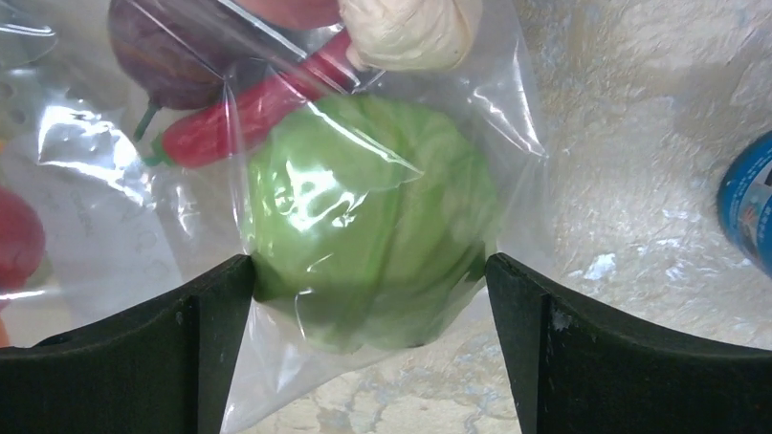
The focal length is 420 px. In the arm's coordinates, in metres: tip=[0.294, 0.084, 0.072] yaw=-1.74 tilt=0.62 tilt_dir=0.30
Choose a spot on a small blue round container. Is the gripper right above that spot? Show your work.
Small blue round container: pixel (745, 190)
Where the gripper would land: (369, 261)
Error right in the picture ≈ 0.127 m
Error up in the picture ≈ 0.025 m
Picture right, in the arm's axes = (cos(yaw), sin(yaw)) = (cos(-1.74), sin(-1.74)) = (-0.168, -0.986)
Picture up, in the arm's axes = (-sin(yaw), cos(yaw)) = (0.986, -0.168)
Move = error right · picture right + error up · picture up = 0.127 · (-0.168, -0.986) + 0.025 · (0.986, -0.168) = (0.003, -0.129) m
New position = tip + move = (0.294, 0.084) + (0.003, -0.129) = (0.297, -0.045) m
Length of the move = √(0.003² + (-0.129)²) = 0.129 m
Lined up (within 0.02 m)? 0.129 ≥ 0.02, so no
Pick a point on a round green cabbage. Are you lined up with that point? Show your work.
Round green cabbage: pixel (370, 230)
Where the gripper would land: (369, 261)
Error right in the picture ≈ 0.005 m
Error up in the picture ≈ 0.017 m
Picture right, in the arm's axes = (cos(yaw), sin(yaw)) = (cos(-1.74), sin(-1.74)) = (-0.168, -0.986)
Picture up, in the arm's axes = (-sin(yaw), cos(yaw)) = (0.986, -0.168)
Move = error right · picture right + error up · picture up = 0.005 · (-0.168, -0.986) + 0.017 · (0.986, -0.168) = (0.016, -0.008) m
New position = tip + move = (0.294, 0.084) + (0.016, -0.008) = (0.310, 0.076) m
Length of the move = √(0.016² + (-0.008)²) = 0.018 m
Lined up (within 0.02 m)? 0.018 < 0.02, so yes
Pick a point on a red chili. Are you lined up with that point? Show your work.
Red chili: pixel (224, 130)
Where the gripper would land: (369, 261)
Error right in the picture ≈ -0.084 m
Error up in the picture ≈ 0.038 m
Picture right, in the arm's axes = (cos(yaw), sin(yaw)) = (cos(-1.74), sin(-1.74)) = (-0.168, -0.986)
Picture up, in the arm's axes = (-sin(yaw), cos(yaw)) = (0.986, -0.168)
Move = error right · picture right + error up · picture up = -0.084 · (-0.168, -0.986) + 0.038 · (0.986, -0.168) = (0.052, 0.076) m
New position = tip + move = (0.294, 0.084) + (0.052, 0.076) = (0.346, 0.160) m
Length of the move = √(0.052² + 0.076²) = 0.092 m
Lined up (within 0.02 m)? 0.092 ≥ 0.02, so no
